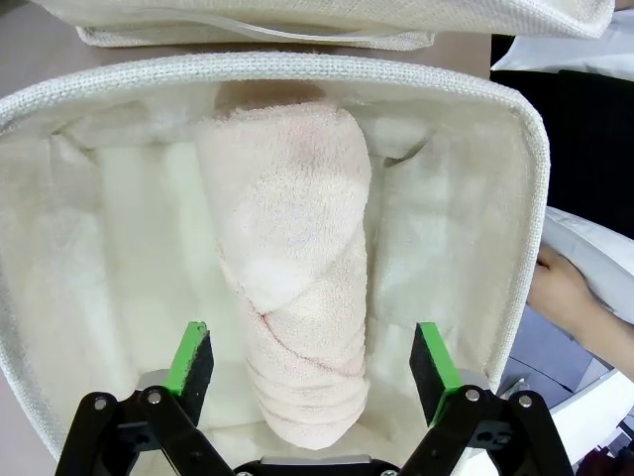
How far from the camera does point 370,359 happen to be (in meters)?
0.281

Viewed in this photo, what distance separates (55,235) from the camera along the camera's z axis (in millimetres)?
149

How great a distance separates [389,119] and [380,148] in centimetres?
2.4

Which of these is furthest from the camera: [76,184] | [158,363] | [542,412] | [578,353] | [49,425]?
[578,353]

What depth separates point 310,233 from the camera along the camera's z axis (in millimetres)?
147

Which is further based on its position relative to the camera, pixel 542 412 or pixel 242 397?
pixel 242 397

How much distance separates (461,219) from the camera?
0.200 metres

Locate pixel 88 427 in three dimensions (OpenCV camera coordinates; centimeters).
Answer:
(-6.3, 5.0, 7.6)

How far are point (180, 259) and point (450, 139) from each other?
17.7 cm

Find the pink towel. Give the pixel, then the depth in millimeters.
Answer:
(287, 247), 148 millimeters

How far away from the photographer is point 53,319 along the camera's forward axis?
0.140 m

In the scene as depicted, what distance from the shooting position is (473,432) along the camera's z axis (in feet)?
0.273

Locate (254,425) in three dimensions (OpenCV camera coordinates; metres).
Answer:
(-0.055, 0.155, 0.280)

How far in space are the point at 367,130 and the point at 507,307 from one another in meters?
0.123

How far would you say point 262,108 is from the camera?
126mm

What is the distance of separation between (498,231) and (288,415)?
16.0 cm

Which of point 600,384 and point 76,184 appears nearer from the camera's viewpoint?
point 76,184

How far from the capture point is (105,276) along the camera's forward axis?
19.5 cm
